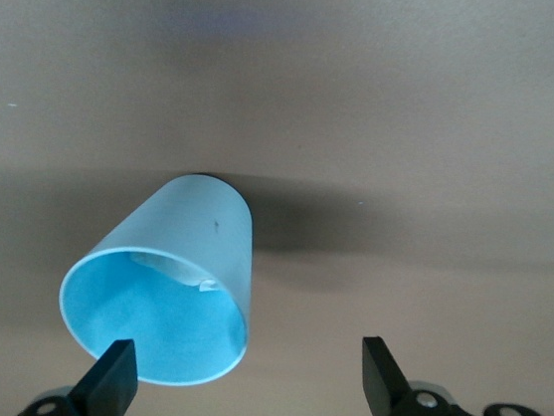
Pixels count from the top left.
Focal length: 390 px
Prompt: How far back from the lens is pixel (333, 395)? In cm, please.
Response: Somewhere near 29.5 centimetres.

Prompt: Please verify whether the lens is less than 40 centimetres from pixel (376, 108). Yes or no?
Response: yes

Prompt: How far does pixel (113, 191) lie from the point of view of this shot? In cm, please.
Response: It's about 21.8 centimetres away.

